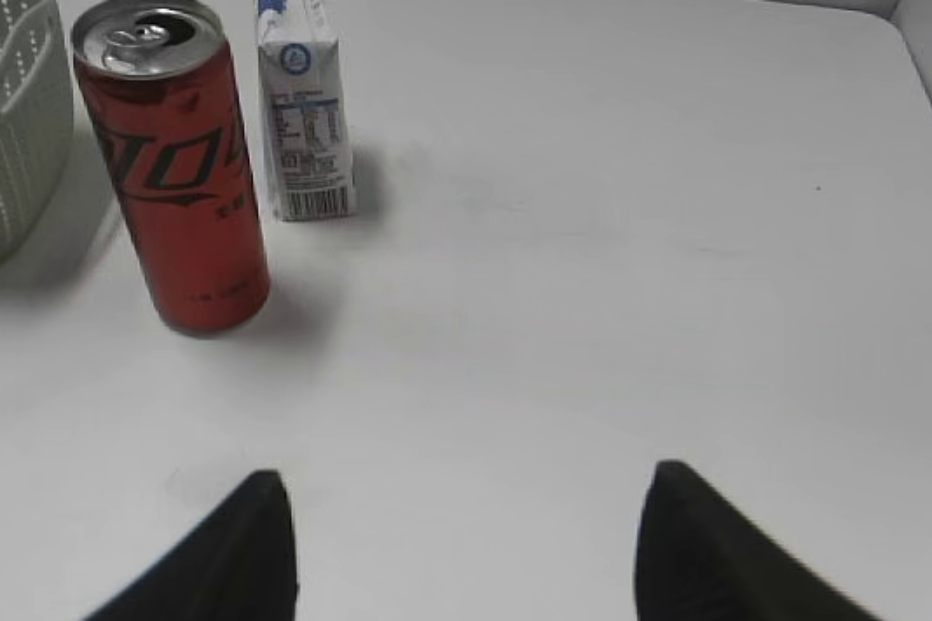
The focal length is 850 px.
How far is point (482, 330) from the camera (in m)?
0.408
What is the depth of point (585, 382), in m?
0.392
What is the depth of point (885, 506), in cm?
36.0
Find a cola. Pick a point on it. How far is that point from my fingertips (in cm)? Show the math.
Where the fingertips would meet: at (471, 538), depth ~ 12.1 cm
Cola: at (177, 163), depth ~ 32.2 cm
Ahead = object depth - fingertip depth = 32.2 - 12.1 = 20.1 cm
Right of the fingertips ~ -11.2 cm
Down from the fingertips ~ -9.9 cm
Straight-line distance = sqrt(ahead**2 + right**2 + down**2) = sqrt(20.1**2 + (-11.2)**2 + (-9.9)**2) = 25.0 cm
